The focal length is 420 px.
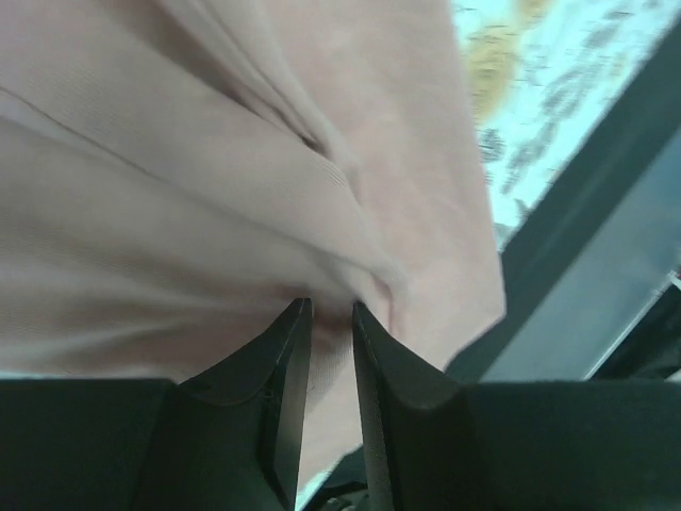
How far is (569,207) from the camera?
28.5 cm

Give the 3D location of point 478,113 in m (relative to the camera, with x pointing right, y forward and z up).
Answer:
(0.063, 0.179, 0.063)

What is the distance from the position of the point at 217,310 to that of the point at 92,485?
0.116 m

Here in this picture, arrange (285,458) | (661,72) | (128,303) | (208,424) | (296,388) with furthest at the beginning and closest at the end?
1. (661,72)
2. (128,303)
3. (296,388)
4. (285,458)
5. (208,424)

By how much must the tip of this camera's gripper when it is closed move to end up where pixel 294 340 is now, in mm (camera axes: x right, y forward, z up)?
(-8, -43, -2)

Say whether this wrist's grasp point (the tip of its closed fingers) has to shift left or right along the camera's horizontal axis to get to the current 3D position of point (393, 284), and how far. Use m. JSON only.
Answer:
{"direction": "right", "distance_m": 0.026}

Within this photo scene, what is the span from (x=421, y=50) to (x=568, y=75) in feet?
0.356

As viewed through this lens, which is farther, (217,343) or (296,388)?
(217,343)

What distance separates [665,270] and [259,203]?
668mm

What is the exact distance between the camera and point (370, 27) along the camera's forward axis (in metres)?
0.127

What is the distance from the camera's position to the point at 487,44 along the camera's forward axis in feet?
0.529

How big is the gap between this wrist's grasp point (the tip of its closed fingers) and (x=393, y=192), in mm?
51

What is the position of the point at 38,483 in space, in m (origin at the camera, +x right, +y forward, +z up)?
(-0.021, 0.029, -0.016)

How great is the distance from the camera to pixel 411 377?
0.080m

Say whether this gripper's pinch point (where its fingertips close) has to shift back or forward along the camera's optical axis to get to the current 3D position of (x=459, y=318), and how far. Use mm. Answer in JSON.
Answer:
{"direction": "forward", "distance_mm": 62}

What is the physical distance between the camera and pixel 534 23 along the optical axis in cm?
17.0

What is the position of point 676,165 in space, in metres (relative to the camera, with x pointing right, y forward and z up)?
(0.305, 0.366, 0.083)

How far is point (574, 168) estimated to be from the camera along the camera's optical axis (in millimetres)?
258

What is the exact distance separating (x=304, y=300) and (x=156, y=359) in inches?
2.11

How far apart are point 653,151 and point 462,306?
240 millimetres

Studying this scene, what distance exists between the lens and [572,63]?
19.9 cm

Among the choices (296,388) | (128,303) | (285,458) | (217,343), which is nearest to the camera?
(285,458)

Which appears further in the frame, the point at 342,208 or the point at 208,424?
the point at 342,208

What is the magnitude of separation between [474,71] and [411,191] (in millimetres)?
54

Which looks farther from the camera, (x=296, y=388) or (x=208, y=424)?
(x=296, y=388)

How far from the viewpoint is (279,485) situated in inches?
2.75

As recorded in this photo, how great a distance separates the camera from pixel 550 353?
458 millimetres
